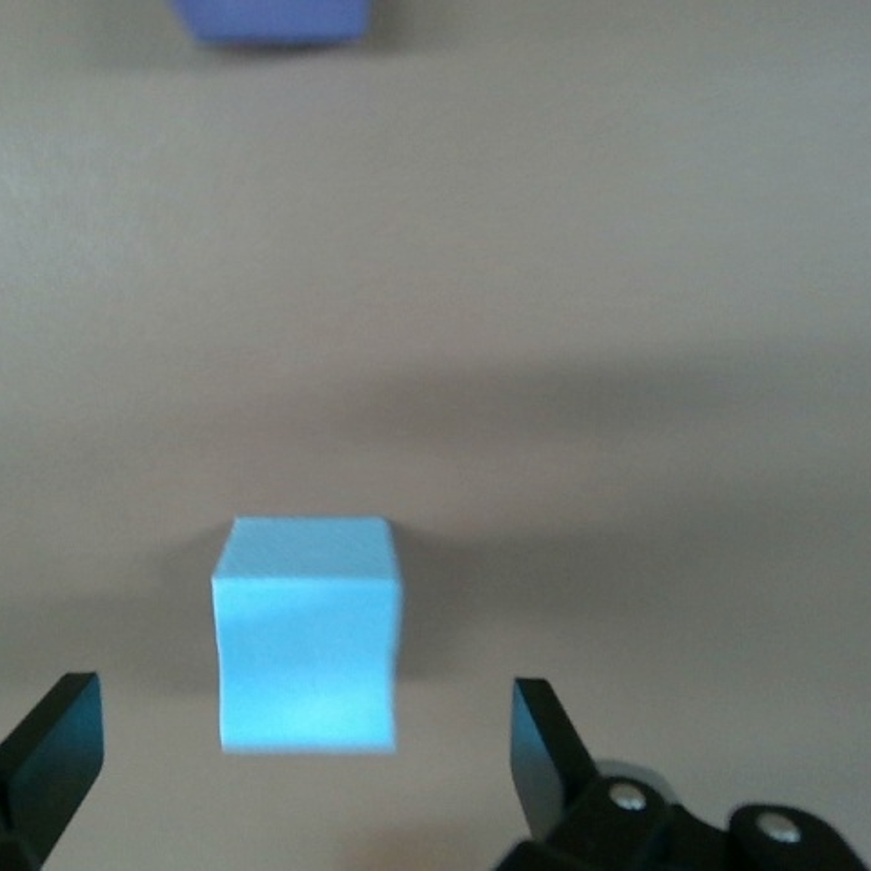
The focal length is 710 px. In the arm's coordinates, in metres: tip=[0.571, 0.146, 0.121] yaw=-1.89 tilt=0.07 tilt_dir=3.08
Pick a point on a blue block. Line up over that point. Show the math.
Blue block: at (307, 632)
Spot straight below the gripper: (320, 599)
Gap right in the picture ≈ -0.005 m
Gap up in the picture ≈ -0.011 m
Picture right, in the arm's axes = (cos(yaw), sin(yaw)) = (cos(-1.89), sin(-1.89)) = (-0.314, -0.949)
Picture up, in the arm's axes = (-sin(yaw), cos(yaw)) = (0.949, -0.314)
Move = gap right × picture right + gap up × picture up = -0.005 × (-0.314, -0.949) + (-0.011) × (0.949, -0.314) = (-0.009, 0.008) m
New position = tip + move = (0.571, 0.146) + (-0.009, 0.008) = (0.562, 0.154) m
Length of the move = √((-0.009)² + 0.008²) = 0.012 m
Lined up already (within 0.02 m)? 0.012 < 0.02, so yes
